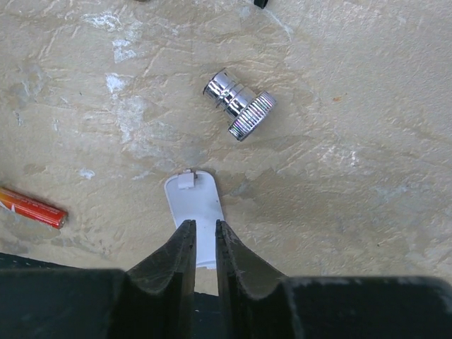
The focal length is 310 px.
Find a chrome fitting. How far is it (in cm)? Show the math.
Pixel: (246, 107)
Endpoints: (212, 79), (259, 122)
Apparent size = sqrt((259 - 212)^2 + (122 - 79)^2) = 64 px
Actual size: about 2.7 cm
Depth = focal length * actual size / apparent size = 310 * 2.7 / 64 = 13.1 cm
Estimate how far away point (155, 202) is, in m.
0.173
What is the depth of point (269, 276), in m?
0.078
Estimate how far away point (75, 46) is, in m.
0.143
